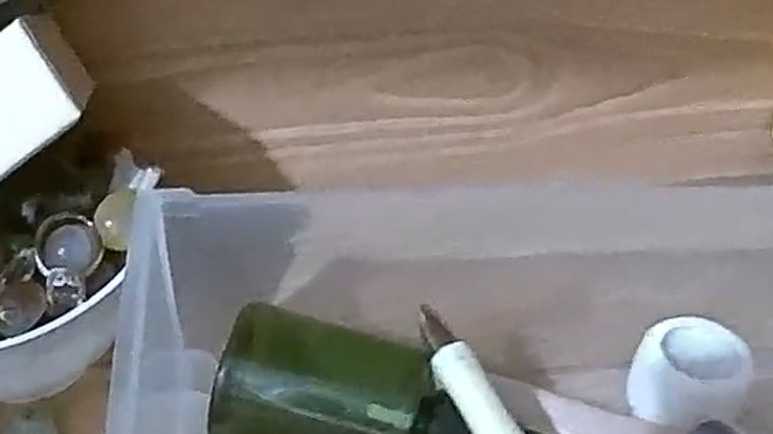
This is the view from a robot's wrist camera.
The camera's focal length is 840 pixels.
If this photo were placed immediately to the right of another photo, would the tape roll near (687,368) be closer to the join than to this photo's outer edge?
No
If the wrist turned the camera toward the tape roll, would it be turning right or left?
Right
